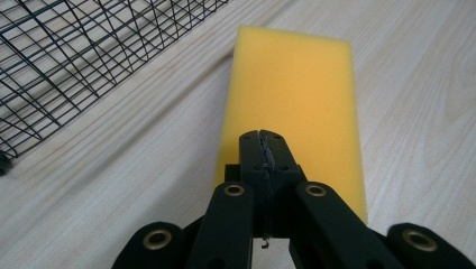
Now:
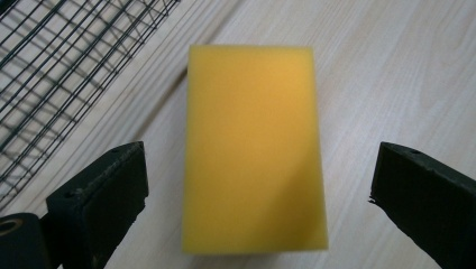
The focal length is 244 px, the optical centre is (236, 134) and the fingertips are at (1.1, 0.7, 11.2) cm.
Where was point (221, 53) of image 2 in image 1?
[267, 33]
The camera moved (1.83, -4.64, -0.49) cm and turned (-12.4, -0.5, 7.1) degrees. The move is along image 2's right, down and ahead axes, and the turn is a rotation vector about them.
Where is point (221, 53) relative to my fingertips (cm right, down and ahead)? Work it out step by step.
In image 1: (267, 33)
Lens distortion: small
Without the rotation = (267, 33) rotated by (12.4, 0.5, -7.1) degrees = (255, -40)
Disparity in y = -40 - 53 = -93 px
Pixels from centre = -40 - 134 = -174 px
Depth = (focal length * move down - pixels from centre * move ahead) / disparity = (244 * (-4.64) - (-174) * (-0.49)) / (-93) = (-1132.16 - 85.26) / (-93) = -1217.42 / (-93) = 13.1 cm
Right of the camera = (x - centre x) * depth / focal length = (221 - 236) * 13.1 / 244 = -0.8 cm
Down from the camera = (y - centre y) * depth / focal length = (53 - 134) * 13.1 / 244 = -4.3 cm
From the fingertips = (right, down, depth) - fingertips = (-0.8, -4.3, 13.1) - (1.1, 0.7, 11.2) = (-1.9, -5.0, 1.9) cm
Would closing now pinch that exact spot? no
